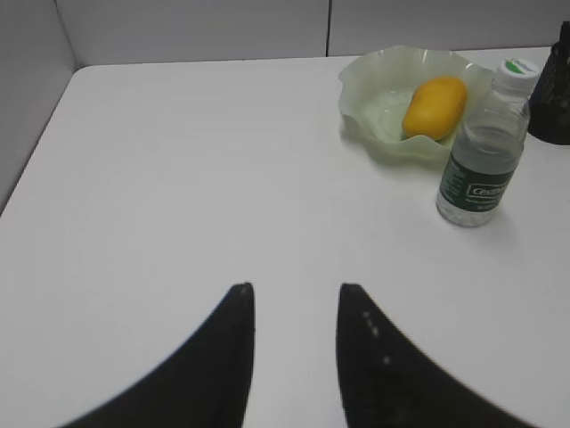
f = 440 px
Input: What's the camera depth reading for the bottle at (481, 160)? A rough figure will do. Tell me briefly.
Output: It's 400 millimetres away.
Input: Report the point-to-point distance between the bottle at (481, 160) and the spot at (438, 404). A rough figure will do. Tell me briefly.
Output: Roughly 374 millimetres in a straight line.
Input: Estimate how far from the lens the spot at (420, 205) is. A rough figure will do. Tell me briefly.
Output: I'd estimate 481 millimetres.
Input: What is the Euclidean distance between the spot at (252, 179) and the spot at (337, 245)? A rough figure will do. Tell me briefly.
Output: I'd say 134 millimetres.
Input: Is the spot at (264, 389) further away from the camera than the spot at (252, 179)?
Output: No.
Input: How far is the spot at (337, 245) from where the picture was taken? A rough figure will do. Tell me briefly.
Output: It's roughly 443 millimetres from the lens.
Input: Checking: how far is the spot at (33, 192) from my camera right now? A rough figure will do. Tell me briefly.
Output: 499 millimetres, roughly.
